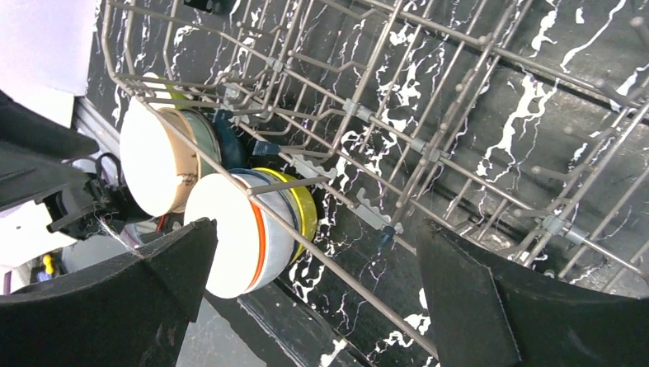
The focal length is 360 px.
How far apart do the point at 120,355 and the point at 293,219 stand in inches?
10.38

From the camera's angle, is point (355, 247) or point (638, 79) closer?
point (638, 79)

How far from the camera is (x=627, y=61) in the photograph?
0.795ft

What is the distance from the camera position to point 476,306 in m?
0.089

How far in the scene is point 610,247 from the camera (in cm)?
26.1

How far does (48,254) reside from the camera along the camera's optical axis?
871 millimetres

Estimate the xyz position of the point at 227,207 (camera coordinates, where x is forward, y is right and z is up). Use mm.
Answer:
(329, -89, -22)

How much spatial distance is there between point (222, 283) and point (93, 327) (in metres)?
0.279

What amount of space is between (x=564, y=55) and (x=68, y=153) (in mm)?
454

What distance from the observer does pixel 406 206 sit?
0.350 metres

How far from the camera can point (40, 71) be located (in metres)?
0.643

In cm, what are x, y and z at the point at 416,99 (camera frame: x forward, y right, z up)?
(33.2, 8.6, 7.9)

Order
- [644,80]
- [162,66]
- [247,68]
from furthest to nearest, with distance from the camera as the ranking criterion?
1. [162,66]
2. [247,68]
3. [644,80]

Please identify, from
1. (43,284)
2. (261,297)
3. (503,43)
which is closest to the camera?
(43,284)

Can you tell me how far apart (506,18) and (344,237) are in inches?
10.07

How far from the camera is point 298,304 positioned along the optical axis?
1.484ft

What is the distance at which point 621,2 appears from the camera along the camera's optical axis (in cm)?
24.1

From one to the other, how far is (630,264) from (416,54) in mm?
236

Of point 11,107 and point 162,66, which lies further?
point 162,66

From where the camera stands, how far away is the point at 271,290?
18.68 inches

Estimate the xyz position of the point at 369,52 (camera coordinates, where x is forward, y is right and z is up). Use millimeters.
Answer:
(353, 45, 130)

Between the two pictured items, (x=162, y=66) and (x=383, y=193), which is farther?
(x=162, y=66)

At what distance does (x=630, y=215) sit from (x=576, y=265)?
0.052 m
